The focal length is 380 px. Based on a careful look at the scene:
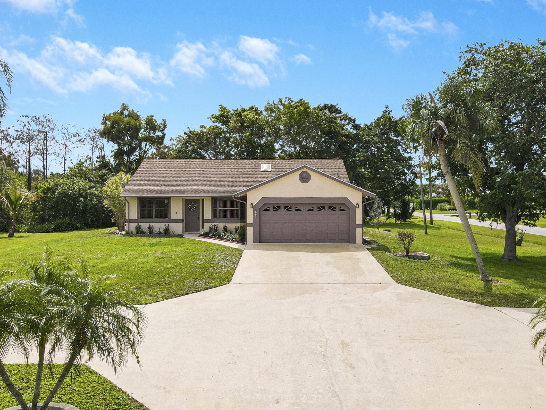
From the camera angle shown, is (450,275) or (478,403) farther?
(450,275)

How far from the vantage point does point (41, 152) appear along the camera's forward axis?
141ft

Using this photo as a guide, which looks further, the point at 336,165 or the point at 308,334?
the point at 336,165

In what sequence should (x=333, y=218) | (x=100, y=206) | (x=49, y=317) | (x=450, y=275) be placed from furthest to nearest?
(x=100, y=206) > (x=333, y=218) > (x=450, y=275) > (x=49, y=317)

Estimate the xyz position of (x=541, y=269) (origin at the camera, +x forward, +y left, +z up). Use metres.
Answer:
(15.58, -10.86, -2.61)

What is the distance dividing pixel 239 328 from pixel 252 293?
3.02 meters

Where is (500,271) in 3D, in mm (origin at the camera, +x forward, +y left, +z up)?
(14839, -8791, -2571)

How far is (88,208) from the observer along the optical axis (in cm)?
2969

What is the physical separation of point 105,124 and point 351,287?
38.3 meters

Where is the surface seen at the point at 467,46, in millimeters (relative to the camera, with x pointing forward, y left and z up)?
(17726, -8970, 7311)

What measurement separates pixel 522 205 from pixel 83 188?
2894 centimetres

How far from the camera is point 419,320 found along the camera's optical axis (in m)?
8.60

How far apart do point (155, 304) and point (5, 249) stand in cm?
1222

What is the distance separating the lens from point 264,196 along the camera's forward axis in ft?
63.4

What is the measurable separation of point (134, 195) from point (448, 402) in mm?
19835

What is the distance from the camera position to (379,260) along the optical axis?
1539 cm

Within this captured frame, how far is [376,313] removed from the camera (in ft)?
29.8

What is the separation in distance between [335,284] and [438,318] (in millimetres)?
3759

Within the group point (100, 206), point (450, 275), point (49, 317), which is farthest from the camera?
point (100, 206)

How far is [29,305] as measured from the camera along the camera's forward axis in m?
4.10

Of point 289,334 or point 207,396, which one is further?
point 289,334

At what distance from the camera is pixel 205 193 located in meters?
22.2

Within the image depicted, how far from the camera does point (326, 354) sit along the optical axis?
6723 millimetres
